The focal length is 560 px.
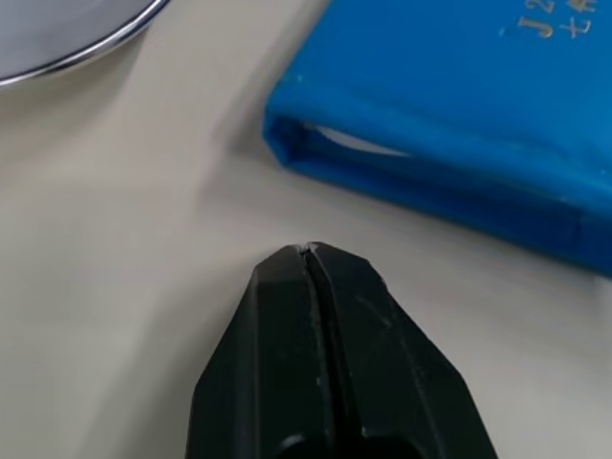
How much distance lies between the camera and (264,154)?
11.0 centimetres

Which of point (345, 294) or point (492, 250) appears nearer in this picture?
point (345, 294)

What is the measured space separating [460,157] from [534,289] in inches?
1.23

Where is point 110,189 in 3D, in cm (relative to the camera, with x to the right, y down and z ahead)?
(-3.7, -0.8, 10.4)

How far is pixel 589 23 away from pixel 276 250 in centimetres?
7.1

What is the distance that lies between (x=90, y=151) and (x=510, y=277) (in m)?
0.083

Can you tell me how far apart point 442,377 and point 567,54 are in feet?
0.221

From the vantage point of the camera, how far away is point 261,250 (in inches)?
3.91

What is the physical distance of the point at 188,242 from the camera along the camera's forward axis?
10.1cm

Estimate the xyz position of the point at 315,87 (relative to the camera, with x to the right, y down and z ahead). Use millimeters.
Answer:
(2, -23, 91)

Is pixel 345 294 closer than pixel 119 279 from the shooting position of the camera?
Yes

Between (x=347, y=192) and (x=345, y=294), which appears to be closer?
(x=345, y=294)

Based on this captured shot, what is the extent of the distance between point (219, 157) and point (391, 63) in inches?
1.47

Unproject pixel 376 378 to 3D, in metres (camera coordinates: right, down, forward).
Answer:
(0.008, 0.017, 0.064)

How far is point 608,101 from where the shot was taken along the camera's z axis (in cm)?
9.8

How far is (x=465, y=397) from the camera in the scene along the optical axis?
6.6 cm

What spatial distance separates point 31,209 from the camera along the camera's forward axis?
0.100 metres

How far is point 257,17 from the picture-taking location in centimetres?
12.1

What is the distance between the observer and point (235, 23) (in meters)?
0.121

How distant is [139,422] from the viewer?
3.43 inches

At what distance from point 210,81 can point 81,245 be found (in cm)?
4.3
